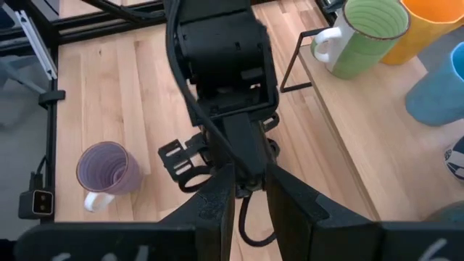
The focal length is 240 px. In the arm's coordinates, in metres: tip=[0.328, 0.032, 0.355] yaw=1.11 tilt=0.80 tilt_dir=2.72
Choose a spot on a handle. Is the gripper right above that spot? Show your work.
Handle: pixel (92, 196)
Spot straight below the gripper: (242, 224)
Offset right in the image ≈ -0.243 m
Offset up in the image ≈ 0.035 m
Image right, in the arm's axes = (cos(yaw), sin(yaw)) = (cos(1.11), sin(1.11)) = (0.445, 0.896)
Image up, in the arm's axes = (-sin(yaw), cos(yaw)) = (-0.896, 0.445)
Move = offset right * image right + offset up * image up = -0.243 * (0.445, 0.896) + 0.035 * (-0.896, 0.445) = (-0.139, -0.202) m
Goal = tip + move = (0.328, 0.032) + (-0.139, -0.202) = (0.189, -0.170) m
Length of the move = sqrt((-0.139)^2 + (-0.202)^2) = 0.245 m
Lined up (within 0.02 m)? 0.245 >= 0.02, so no
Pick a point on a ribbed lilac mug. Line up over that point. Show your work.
Ribbed lilac mug: pixel (109, 173)
Spot straight below the gripper: (242, 224)
Offset right in the image ≈ -0.260 m
Offset up in the image ≈ 0.089 m
Image right, in the arm's axes = (cos(yaw), sin(yaw)) = (cos(1.11), sin(1.11)) = (0.445, 0.896)
Image up, in the arm's axes = (-sin(yaw), cos(yaw)) = (-0.896, 0.445)
Move = offset right * image right + offset up * image up = -0.260 * (0.445, 0.896) + 0.089 * (-0.896, 0.445) = (-0.195, -0.193) m
Goal = tip + move = (0.328, 0.032) + (-0.195, -0.193) = (0.133, -0.161) m
Length of the move = sqrt((-0.195)^2 + (-0.193)^2) = 0.274 m
Lined up to begin with (within 0.02 m)? 0.274 >= 0.02, so no
